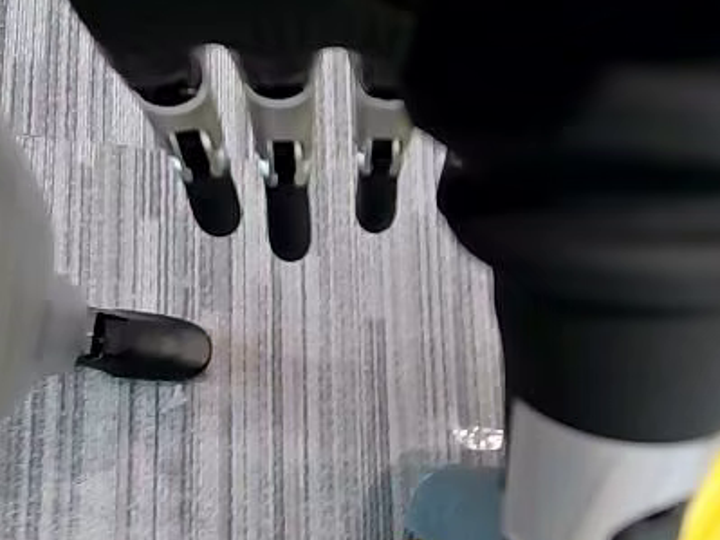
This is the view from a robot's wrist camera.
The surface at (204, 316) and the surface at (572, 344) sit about 55 centimeters from each other.
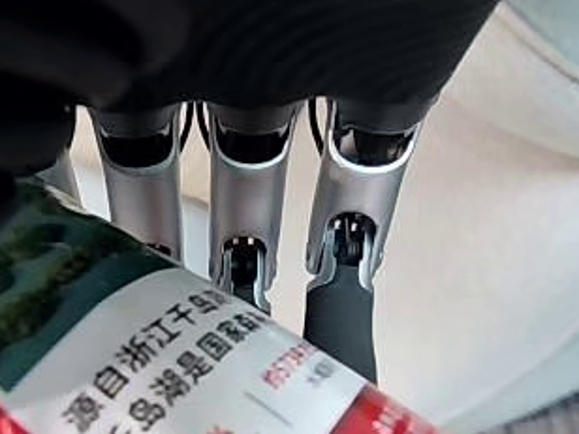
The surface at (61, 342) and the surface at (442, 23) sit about 6 centimeters from each other.
